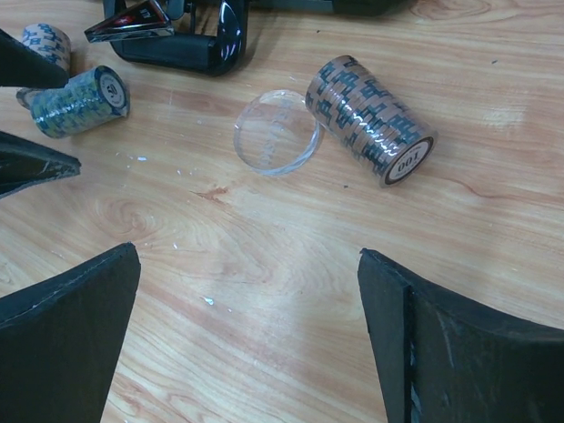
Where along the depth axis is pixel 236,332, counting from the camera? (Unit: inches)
9.2 inches
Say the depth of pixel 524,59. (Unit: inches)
8.7 inches
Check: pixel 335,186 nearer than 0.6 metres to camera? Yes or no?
Yes
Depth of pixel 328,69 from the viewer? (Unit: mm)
215 millimetres
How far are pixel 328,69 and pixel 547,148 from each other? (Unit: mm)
120 millimetres
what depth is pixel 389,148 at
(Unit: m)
0.193 metres
